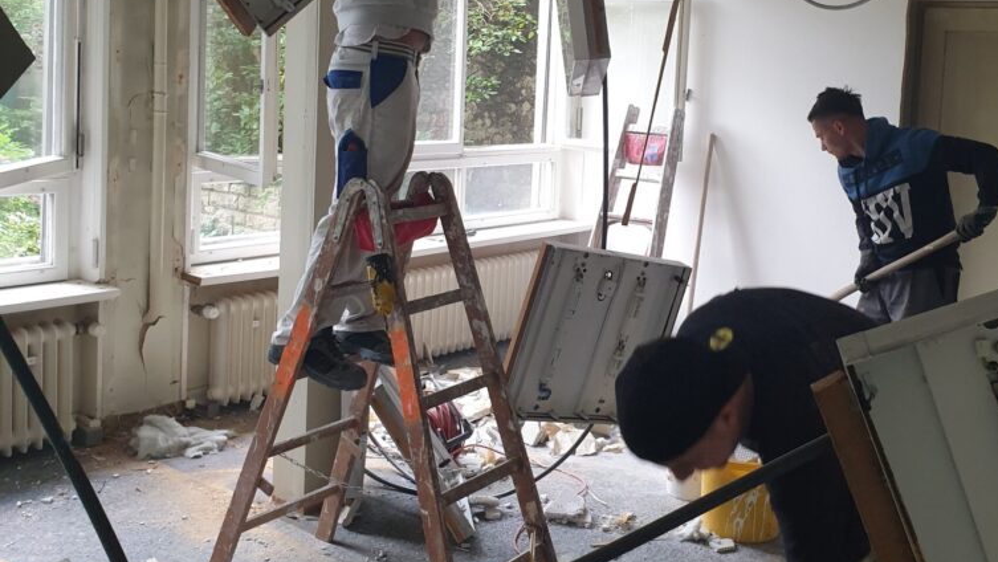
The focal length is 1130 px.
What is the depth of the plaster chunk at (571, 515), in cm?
415.2
